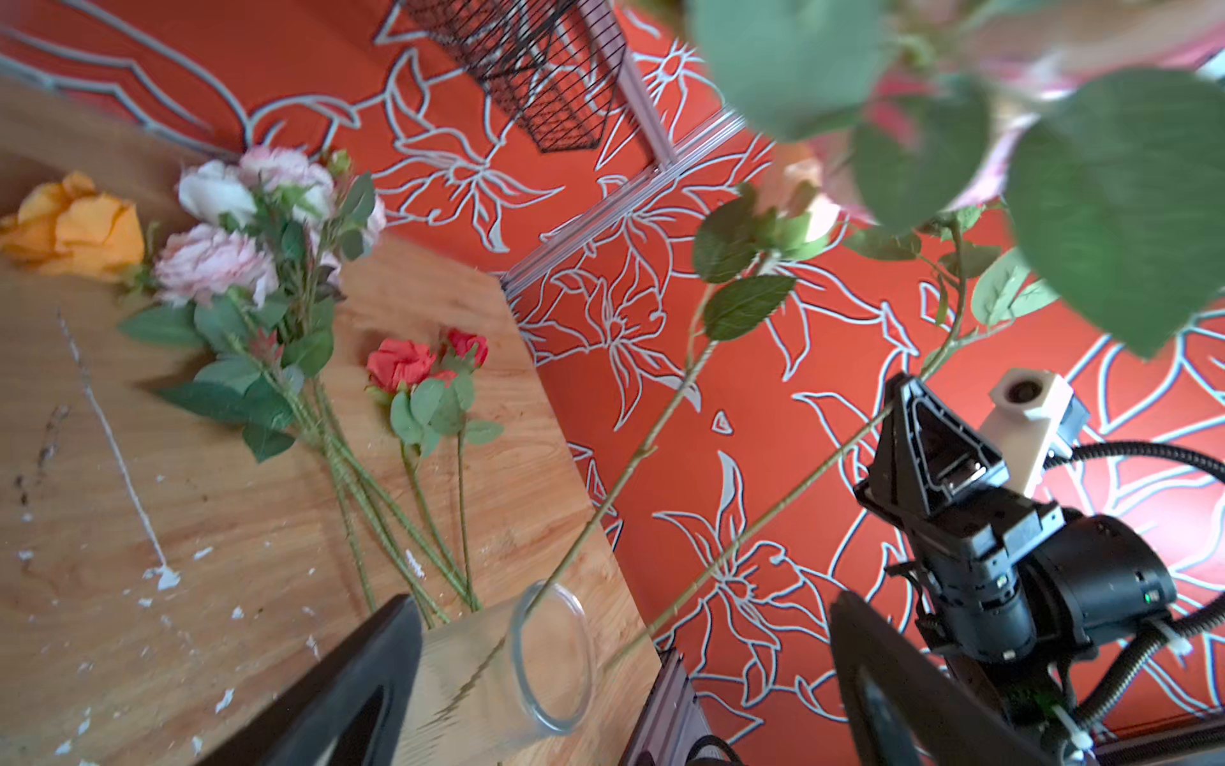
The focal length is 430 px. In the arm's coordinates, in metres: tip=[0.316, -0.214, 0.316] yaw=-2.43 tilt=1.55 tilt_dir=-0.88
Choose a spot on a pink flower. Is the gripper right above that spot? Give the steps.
Pink flower: at (210, 262)
Spot straight below the gripper: below the image
Offset right in the image ≈ -0.173 m
Offset up in the image ≈ 0.245 m
Image right, in the arm's axes = (cos(yaw), sin(yaw)) = (cos(-2.43), sin(-2.43)) = (-0.757, -0.653)
Image up, in the arm's axes = (-sin(yaw), cos(yaw)) = (0.653, -0.757)
Move = offset right * image right + offset up * image up = -0.173 * (-0.757, -0.653) + 0.245 * (0.653, -0.757) = (0.291, -0.072) m
Target = tip + move = (0.316, -0.214) + (0.291, -0.072) = (0.607, -0.286) m
Length of the move = sqrt(0.291^2 + (-0.072)^2) = 0.300 m
Lined up (within 0.02 m)? 0.300 >= 0.02, so no
